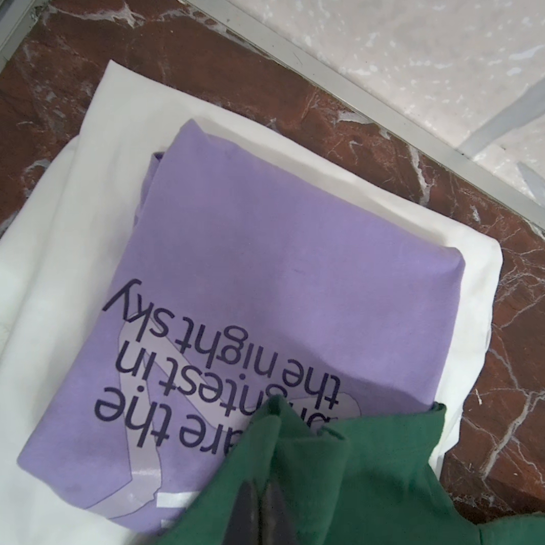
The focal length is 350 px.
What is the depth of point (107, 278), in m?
0.177
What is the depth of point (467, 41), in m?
0.244
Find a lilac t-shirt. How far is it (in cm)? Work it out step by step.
Location: (273, 293)
Edge pixels: (198, 491), (331, 196)
Span in the image = √((331 − 198)² + (491 − 196)²) = 324 px
Real span ≈ 16.4 cm
Depth = focal length × real span / span in the image = 350 × 16.4 / 324 = 17.7 cm
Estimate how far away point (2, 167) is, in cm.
20.9
